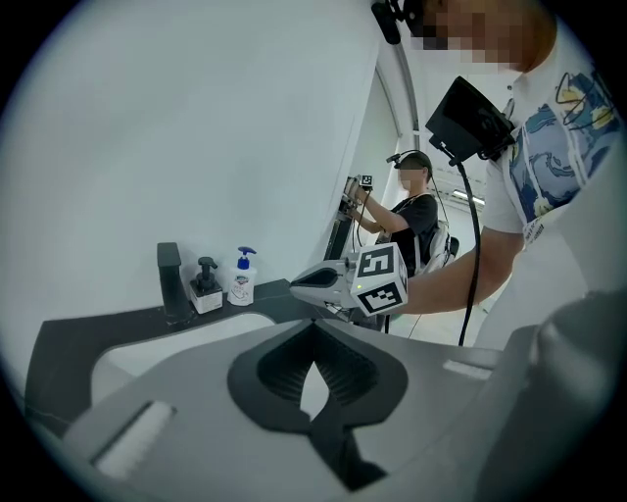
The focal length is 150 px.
nearer the camera? the spot at pixel (188,220) or the spot at pixel (377,125)
In this photo, of the spot at pixel (188,220) and the spot at pixel (377,125), the one closer to the camera is the spot at pixel (188,220).
Looking at this photo, is the spot at pixel (411,348) or the spot at pixel (435,162) farther from where the picture was taken?
Between the spot at pixel (411,348) and the spot at pixel (435,162), the more distant from the lens is the spot at pixel (435,162).
Estimate how far the spot at pixel (377,125) lies from the spot at pixel (188,220) in the physical scene. (Unit: centimeters)
Between the spot at pixel (188,220) and the spot at pixel (377,125), the distance is 159.7 cm.
How far back from the lens is the spot at pixel (417,300)? (Unit: centimeters)
Relative to the camera, the spot at pixel (417,300) sits at a depth of 23.6 cm.
Where along the depth axis is the spot at pixel (221,186), counting from the camera? (Unit: centimeters)
Relative to the camera, the spot at pixel (221,186) sits at a depth of 31.6 cm.
What's the distance to the spot at pixel (268,171) from the camera position? (Unit: centimeters)
Seen from the camera, the spot at pixel (268,171) lies at a depth of 39.4 cm.
Compute the norm of the vector from the spot at pixel (411,348) to the spot at pixel (417,300). (Unit: centimeters)
The actual distance between the spot at pixel (411,348) and the spot at pixel (417,300) is close to 23.1 cm.
how far is it the spot at pixel (268,171) to the spot at pixel (221,186)
(Unit: centimeters)
The spot at pixel (268,171) and the spot at pixel (221,186) are 14.4 cm apart.
